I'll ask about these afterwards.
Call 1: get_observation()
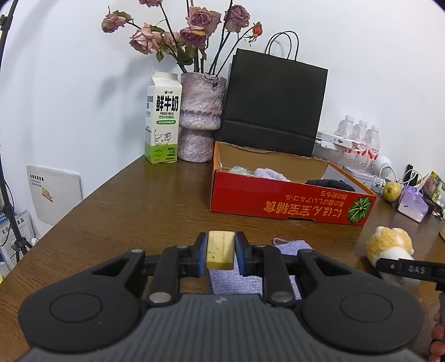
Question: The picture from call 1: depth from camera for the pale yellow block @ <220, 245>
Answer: 12.6 cm.

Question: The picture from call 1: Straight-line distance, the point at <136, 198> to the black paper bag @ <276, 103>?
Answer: I get 39.4 cm.

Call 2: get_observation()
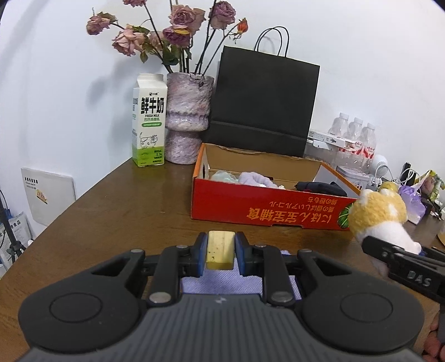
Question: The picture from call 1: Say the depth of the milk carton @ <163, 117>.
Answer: 46.7 cm, roughly.

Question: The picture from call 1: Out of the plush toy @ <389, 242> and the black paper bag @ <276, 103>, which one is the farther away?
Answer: The black paper bag, by depth.

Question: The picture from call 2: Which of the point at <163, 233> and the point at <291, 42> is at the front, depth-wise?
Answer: the point at <163, 233>

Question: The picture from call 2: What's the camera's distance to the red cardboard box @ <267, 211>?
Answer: It's roughly 31.3 cm from the lens.

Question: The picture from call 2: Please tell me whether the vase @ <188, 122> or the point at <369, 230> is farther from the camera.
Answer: The vase @ <188, 122> is further.

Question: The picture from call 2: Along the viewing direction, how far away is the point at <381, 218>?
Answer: Roughly 16.5 cm.

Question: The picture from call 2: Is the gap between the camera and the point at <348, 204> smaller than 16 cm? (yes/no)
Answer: No

